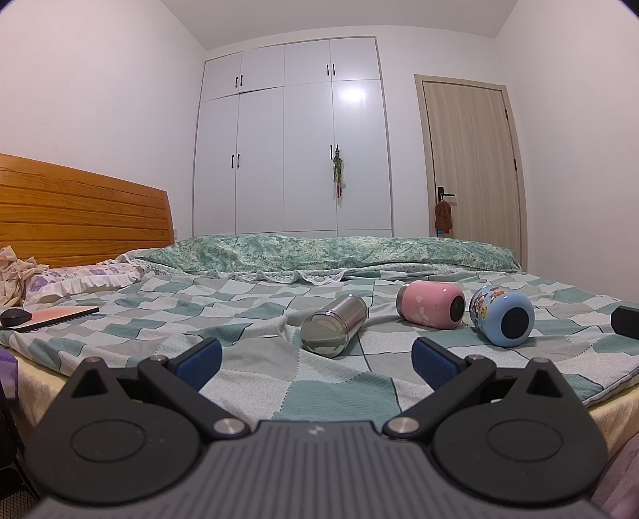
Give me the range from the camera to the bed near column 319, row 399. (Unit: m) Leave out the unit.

0.26

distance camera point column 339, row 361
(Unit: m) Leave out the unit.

0.36

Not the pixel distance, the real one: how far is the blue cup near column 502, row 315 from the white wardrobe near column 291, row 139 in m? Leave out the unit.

2.39

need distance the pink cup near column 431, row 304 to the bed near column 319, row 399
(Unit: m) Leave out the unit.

0.31

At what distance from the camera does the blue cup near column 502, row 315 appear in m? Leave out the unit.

0.35

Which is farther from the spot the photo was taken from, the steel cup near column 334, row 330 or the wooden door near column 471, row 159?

wooden door

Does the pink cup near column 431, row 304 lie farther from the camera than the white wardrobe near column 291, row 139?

No.

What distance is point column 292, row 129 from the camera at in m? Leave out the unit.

2.39

